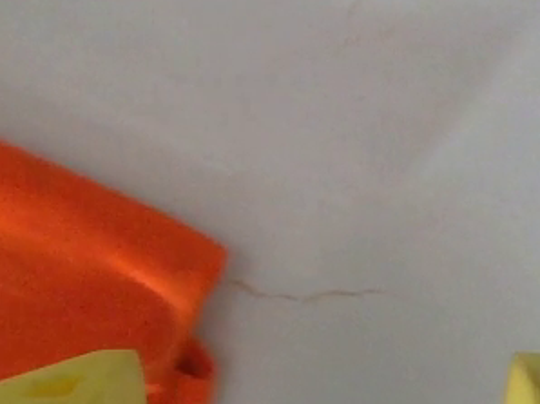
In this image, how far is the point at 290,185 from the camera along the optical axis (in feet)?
0.813

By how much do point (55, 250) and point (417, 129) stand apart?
13.0 cm

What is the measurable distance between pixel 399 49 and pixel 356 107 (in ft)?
0.086

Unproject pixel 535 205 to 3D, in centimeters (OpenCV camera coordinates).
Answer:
(9.0, 0.1, 23.7)

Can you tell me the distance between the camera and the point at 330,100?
0.815 ft

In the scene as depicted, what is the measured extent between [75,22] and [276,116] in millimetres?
83

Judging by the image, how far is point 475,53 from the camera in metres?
0.243

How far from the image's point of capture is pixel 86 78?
0.853ft

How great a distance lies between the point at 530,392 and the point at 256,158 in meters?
0.173

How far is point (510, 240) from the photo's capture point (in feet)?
0.778

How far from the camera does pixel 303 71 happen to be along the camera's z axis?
25.0 cm

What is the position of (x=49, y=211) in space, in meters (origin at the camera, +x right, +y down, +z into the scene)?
(-0.073, 0.002, 0.245)

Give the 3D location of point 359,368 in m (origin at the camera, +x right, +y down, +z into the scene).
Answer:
(0.030, 0.055, 0.240)

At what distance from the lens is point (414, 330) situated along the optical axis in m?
0.239

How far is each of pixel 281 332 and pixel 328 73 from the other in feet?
0.297

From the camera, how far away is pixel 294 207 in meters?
0.247

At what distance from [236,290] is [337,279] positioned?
35mm

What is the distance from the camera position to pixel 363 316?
241 millimetres
